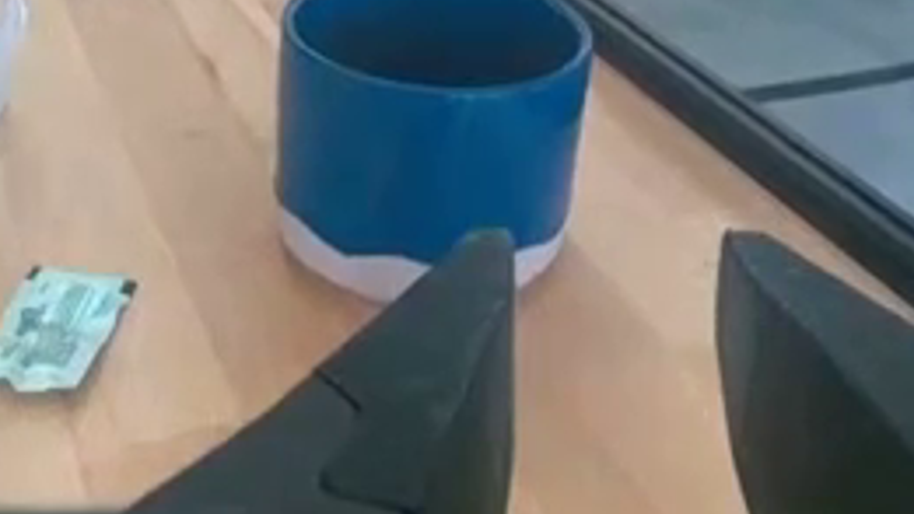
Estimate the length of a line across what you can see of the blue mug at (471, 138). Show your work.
Real size: about 9.4 cm
Endpoints: (283, 109), (577, 155)
Apparent size = sqrt((577 - 283)^2 + (155 - 109)^2) = 298 px
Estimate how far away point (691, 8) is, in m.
2.784
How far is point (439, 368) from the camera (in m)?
0.075
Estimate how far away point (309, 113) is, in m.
0.354
